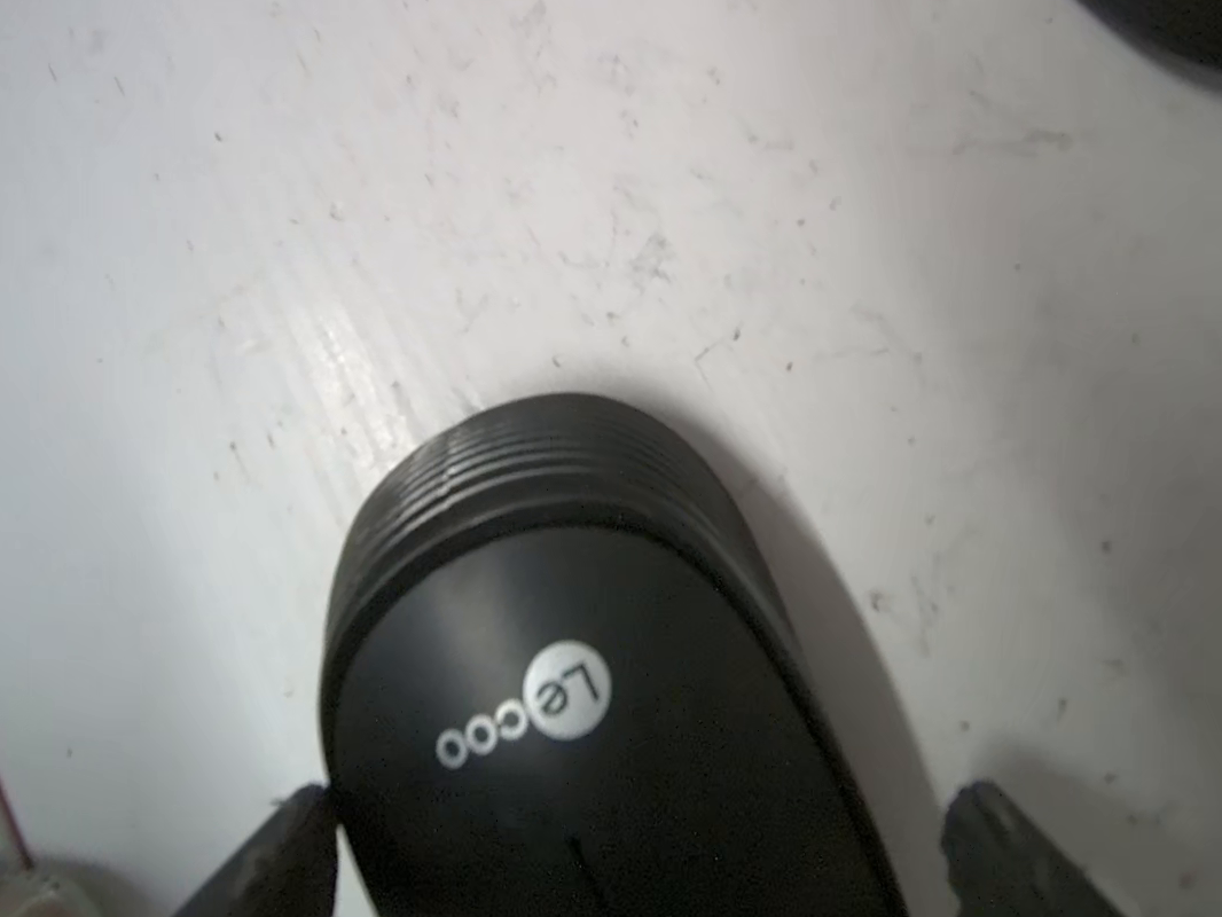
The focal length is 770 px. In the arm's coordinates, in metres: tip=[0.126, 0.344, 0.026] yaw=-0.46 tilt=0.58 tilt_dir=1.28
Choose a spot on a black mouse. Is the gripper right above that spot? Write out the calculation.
Black mouse: pixel (624, 775)
Where the gripper would land: (650, 825)
Gap right in the picture ≈ -0.002 m
Gap up in the picture ≈ 0.010 m
Picture right, in the arm's axes = (cos(yaw), sin(yaw)) = (cos(-0.46), sin(-0.46)) = (0.896, -0.444)
Picture up, in the arm's axes = (-sin(yaw), cos(yaw)) = (0.444, 0.896)
Move = gap right × picture right + gap up × picture up = -0.002 × (0.896, -0.444) + 0.010 × (0.444, 0.896) = (0.003, 0.010) m
Goal = tip + move = (0.126, 0.344) + (0.003, 0.010) = (0.129, 0.354) m
Length of the move = √(0.003² + 0.010²) = 0.010 m
Lined up (within 0.02 m)? 0.010 < 0.02, so yes
